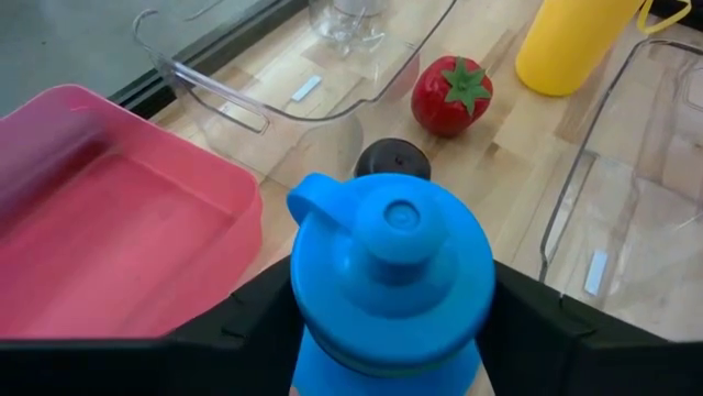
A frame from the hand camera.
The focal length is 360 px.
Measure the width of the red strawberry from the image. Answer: 0.067 m
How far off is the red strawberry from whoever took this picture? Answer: 0.287 m
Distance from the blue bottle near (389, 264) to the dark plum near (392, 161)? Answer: 0.194 m
